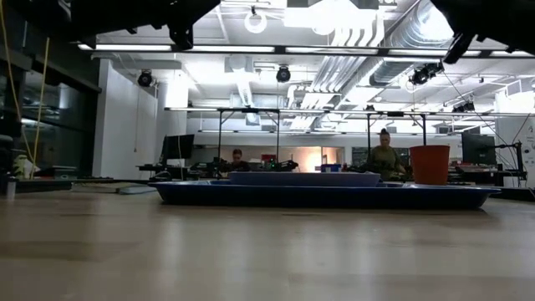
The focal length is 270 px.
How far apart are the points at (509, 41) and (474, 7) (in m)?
0.073
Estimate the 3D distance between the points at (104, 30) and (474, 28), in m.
0.563
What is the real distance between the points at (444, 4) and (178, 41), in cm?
42.2
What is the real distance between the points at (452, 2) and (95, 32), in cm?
53.6
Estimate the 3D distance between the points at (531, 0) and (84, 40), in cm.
64.4
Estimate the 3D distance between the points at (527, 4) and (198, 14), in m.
0.460
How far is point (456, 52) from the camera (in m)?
0.448
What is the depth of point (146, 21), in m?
0.406
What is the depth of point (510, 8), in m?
0.369
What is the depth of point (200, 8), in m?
0.426
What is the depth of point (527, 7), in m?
0.364
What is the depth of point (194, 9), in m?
0.428
